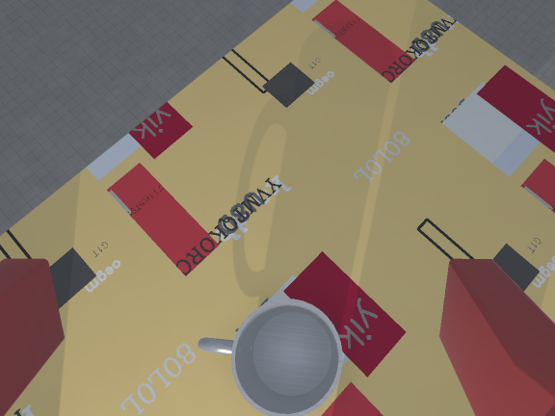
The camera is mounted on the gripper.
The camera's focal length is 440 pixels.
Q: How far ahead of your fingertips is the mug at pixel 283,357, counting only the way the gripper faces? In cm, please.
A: 26.8 centimeters in the pointing direction.
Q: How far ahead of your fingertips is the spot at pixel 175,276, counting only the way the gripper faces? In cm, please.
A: 32.2 centimeters in the pointing direction.
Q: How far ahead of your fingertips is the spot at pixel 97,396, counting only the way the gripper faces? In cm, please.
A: 25.2 centimeters in the pointing direction.
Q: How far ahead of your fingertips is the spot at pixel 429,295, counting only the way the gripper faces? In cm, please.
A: 30.6 centimeters in the pointing direction.
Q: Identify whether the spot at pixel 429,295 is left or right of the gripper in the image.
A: Easy: right.
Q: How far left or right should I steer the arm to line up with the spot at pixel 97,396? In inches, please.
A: It comes to 7.3 inches left.
